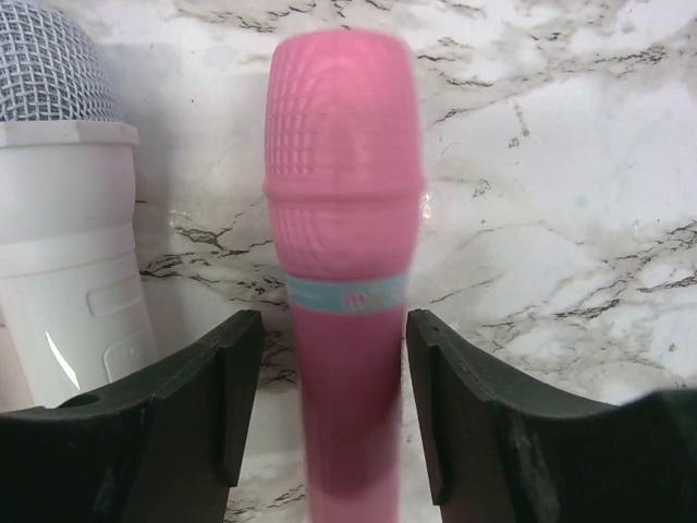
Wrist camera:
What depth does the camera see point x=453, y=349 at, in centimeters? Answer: 10.2
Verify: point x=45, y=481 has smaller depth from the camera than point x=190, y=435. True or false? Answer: true
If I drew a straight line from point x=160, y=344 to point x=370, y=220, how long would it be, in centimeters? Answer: 8.8
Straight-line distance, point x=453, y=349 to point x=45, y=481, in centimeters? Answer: 8.0
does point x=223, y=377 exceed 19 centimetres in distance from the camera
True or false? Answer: false
